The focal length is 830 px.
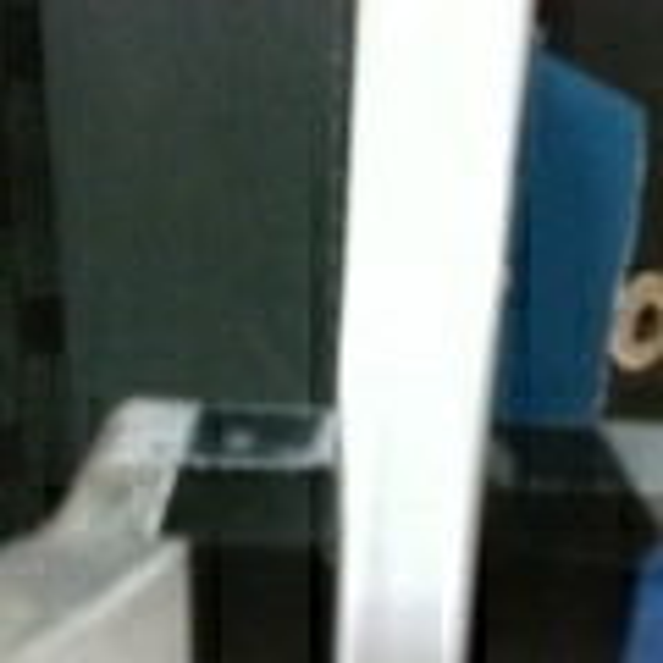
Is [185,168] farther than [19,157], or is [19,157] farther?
[19,157]

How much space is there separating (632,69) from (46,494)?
0.917 feet

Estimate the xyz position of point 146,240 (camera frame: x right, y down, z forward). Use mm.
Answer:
(-54, -30, 213)

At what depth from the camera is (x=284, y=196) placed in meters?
0.20

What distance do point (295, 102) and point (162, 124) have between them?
0.03 m

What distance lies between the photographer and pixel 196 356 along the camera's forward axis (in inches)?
8.56

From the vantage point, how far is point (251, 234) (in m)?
0.20

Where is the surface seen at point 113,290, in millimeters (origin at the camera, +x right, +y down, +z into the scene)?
(-64, -18, 219)

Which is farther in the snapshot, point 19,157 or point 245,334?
point 19,157

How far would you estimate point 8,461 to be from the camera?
0.37 m

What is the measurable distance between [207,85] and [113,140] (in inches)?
1.09

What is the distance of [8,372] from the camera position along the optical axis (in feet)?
1.22

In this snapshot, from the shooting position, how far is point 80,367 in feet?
0.75

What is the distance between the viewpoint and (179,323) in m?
0.22

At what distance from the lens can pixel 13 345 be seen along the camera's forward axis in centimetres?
36.9

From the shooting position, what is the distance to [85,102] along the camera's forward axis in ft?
0.68

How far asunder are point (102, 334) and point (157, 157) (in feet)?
0.17

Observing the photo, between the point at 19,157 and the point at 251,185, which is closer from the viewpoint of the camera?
the point at 251,185

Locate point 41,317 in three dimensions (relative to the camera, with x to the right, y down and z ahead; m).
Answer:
(-0.138, -0.018, 0.368)

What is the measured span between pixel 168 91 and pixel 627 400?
21.3 cm
